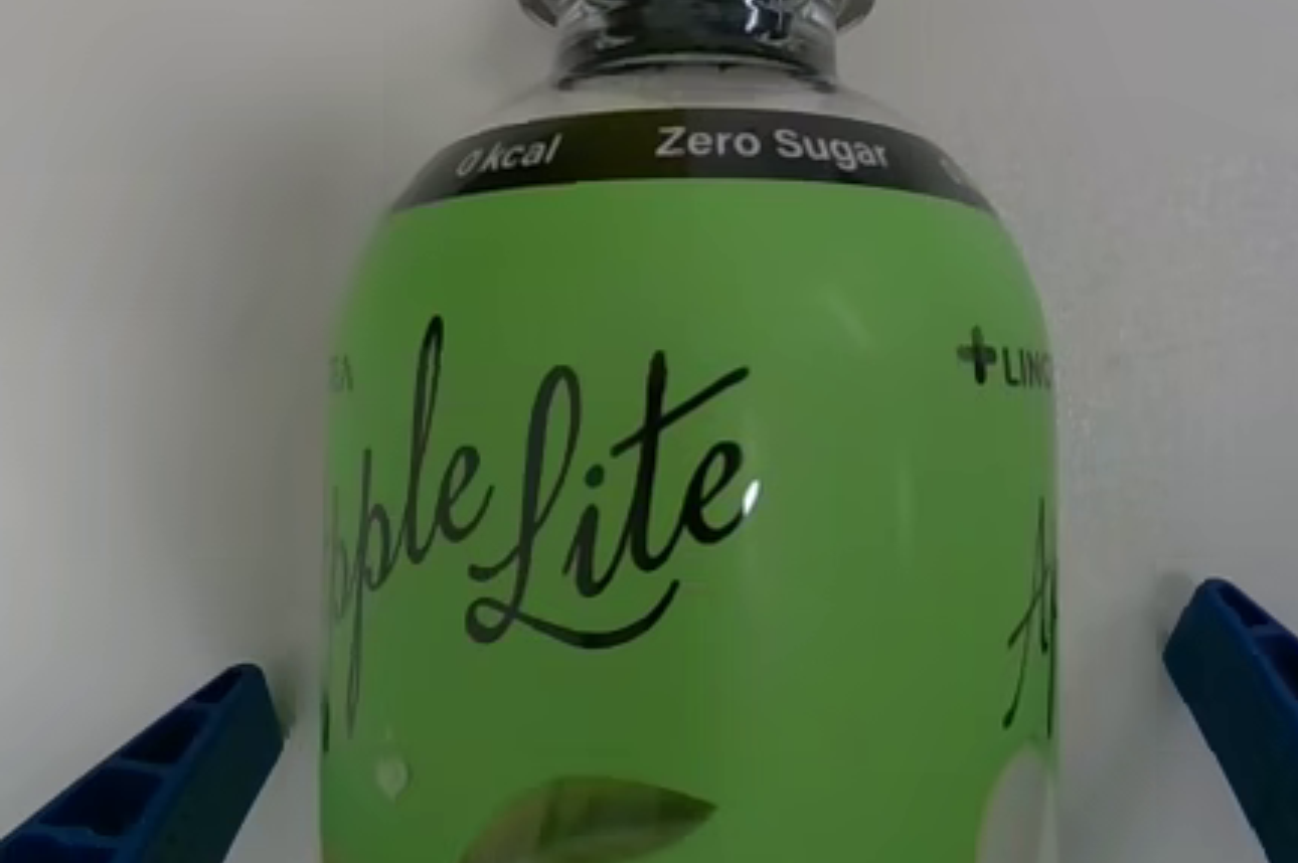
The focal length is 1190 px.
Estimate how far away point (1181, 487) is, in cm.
13.6
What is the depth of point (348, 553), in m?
0.089
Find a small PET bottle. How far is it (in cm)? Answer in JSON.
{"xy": [707, 728], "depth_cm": 7.6}
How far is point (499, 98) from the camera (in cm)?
14.1
